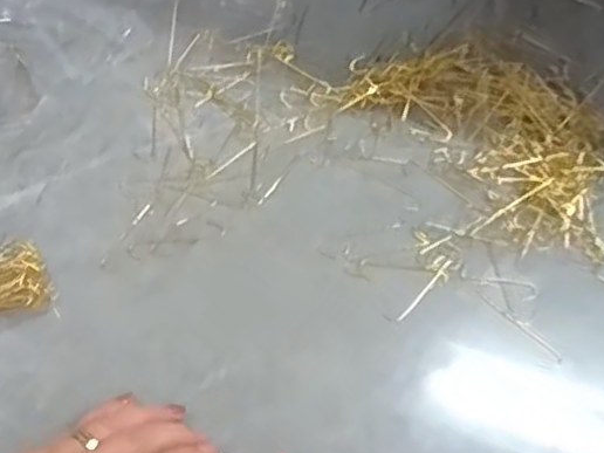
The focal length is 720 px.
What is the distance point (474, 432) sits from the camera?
433 mm

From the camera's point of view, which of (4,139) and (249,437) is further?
(4,139)

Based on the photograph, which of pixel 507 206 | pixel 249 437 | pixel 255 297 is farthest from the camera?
pixel 507 206

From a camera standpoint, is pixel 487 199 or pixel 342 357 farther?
pixel 487 199

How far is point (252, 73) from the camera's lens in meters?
0.532

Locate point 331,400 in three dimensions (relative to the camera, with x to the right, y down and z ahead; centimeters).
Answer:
(1.3, 9.9, 42.1)

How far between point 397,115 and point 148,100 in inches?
7.03

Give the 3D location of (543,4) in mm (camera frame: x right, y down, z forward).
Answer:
(183, -178, 638)

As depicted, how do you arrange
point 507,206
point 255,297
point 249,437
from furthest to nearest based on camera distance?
point 507,206, point 255,297, point 249,437

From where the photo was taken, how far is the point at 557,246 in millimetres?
509

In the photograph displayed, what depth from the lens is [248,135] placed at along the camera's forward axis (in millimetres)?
512

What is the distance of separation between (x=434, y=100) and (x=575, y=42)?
13.8cm

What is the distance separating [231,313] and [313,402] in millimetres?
70

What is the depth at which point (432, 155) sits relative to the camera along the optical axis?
20.92 inches

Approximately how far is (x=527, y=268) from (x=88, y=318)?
27.7 centimetres

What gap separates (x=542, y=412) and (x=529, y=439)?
0.062 feet

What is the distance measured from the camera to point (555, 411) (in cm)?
45.0

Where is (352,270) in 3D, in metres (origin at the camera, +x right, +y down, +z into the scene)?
(0.028, 0.028, 0.471)

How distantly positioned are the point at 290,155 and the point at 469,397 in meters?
0.191

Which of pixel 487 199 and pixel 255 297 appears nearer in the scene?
pixel 255 297

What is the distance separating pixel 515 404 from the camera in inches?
17.64

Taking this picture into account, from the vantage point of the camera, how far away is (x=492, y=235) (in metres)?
0.502

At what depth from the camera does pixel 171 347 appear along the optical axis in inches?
16.44
